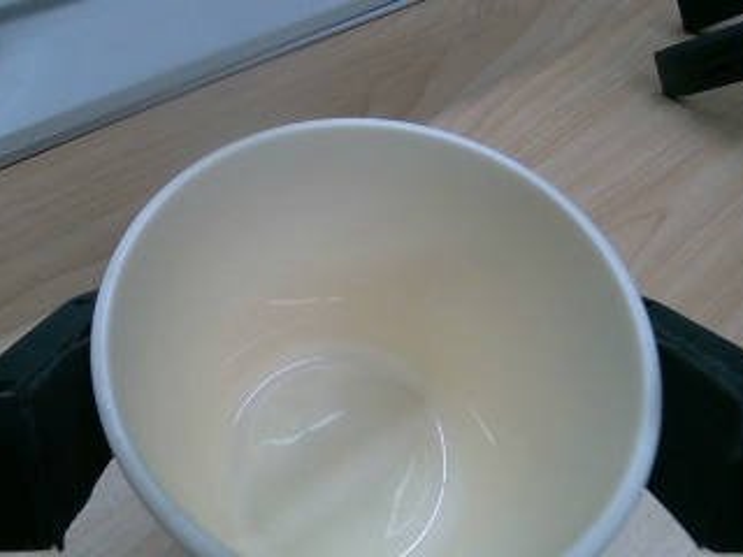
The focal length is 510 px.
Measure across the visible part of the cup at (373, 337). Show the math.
Real size ≈ 7.9 cm
Edge pixels: (91, 337), (651, 337)
Apparent size = 651 − 91 = 560 px
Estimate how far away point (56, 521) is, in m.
0.07
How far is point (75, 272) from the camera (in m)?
0.19
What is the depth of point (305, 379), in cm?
12.5
